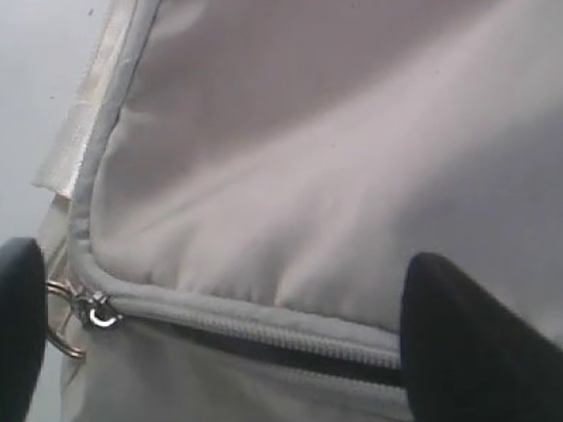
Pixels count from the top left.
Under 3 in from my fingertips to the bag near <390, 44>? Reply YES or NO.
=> NO
